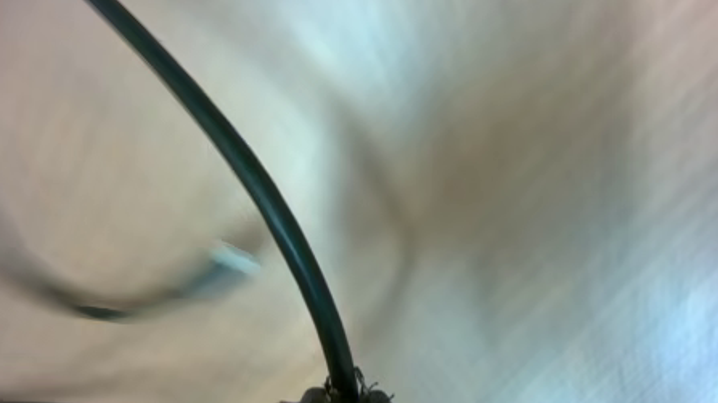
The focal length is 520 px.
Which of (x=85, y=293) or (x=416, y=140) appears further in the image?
(x=85, y=293)

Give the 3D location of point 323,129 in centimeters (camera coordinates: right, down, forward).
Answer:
(-1.2, -2.4, 17.9)

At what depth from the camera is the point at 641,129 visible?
0.541 feet

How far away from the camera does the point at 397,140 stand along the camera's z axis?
17.6cm

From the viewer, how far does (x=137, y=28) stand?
0.593ft

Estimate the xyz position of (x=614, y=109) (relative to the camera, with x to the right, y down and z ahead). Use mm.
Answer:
(80, -29, 165)

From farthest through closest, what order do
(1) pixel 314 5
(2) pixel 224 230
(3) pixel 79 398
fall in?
(3) pixel 79 398 > (2) pixel 224 230 > (1) pixel 314 5

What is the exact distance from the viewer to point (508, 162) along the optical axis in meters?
0.173

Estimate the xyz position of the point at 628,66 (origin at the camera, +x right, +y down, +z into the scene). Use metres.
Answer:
(0.083, -0.042, 0.162)

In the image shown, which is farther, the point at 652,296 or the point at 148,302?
the point at 148,302

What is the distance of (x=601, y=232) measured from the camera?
0.568 ft

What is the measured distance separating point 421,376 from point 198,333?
3.47 inches

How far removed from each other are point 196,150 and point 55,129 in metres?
0.055

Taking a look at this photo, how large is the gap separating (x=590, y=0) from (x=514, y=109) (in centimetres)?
3.8

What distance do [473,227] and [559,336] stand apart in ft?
0.166

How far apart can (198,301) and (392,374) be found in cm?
8.0

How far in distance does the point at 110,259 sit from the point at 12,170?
0.050 meters

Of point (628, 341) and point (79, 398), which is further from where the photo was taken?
point (79, 398)

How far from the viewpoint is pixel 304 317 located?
7.65 inches

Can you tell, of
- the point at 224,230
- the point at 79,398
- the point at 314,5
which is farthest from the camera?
the point at 79,398

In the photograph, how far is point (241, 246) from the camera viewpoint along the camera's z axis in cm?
19.2

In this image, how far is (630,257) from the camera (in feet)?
0.569

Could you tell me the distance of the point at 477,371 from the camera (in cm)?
18.9
